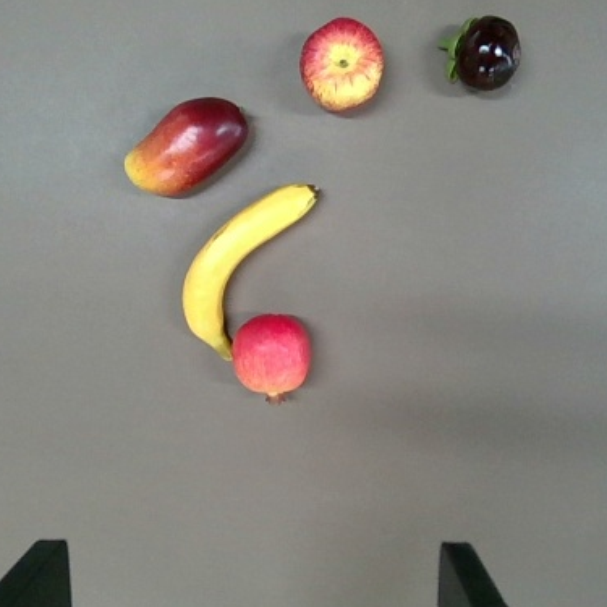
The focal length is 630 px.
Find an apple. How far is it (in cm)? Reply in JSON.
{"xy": [343, 59], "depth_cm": 53.5}
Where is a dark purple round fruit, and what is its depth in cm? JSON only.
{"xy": [488, 50], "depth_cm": 53.8}
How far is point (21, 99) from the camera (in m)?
0.616
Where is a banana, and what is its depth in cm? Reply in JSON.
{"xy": [279, 209], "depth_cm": 59.0}
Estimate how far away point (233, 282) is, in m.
0.639
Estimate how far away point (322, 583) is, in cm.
69.8
